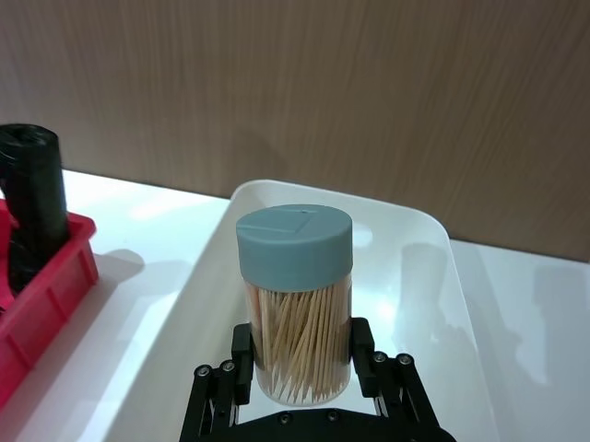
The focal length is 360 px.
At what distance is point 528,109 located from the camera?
0.374 metres

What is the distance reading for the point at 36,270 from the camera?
12.38 inches

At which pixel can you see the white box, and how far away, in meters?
(433,230), 0.323 meters

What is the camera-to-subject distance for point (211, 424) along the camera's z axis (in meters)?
0.117

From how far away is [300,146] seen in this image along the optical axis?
44.2 cm

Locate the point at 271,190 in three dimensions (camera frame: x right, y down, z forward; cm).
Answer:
(-2.1, -3.0, 34.7)

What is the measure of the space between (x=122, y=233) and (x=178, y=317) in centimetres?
24.2

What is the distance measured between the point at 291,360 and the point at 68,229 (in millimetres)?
276

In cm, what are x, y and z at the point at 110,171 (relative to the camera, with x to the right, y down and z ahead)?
(-25.7, -7.0, 50.7)

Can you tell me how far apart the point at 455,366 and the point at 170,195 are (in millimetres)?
400

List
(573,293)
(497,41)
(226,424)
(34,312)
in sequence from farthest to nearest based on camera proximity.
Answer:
(573,293) → (497,41) → (34,312) → (226,424)

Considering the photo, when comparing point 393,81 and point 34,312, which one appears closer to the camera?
point 34,312

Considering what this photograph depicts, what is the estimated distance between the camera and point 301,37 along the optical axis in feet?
1.193

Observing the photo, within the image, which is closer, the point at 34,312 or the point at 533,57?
the point at 34,312

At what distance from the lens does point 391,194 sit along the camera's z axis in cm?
46.6

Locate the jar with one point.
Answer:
[298,305]

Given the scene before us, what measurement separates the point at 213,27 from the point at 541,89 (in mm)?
338

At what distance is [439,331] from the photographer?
0.284 meters

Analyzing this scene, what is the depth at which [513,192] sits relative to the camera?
1.440 ft
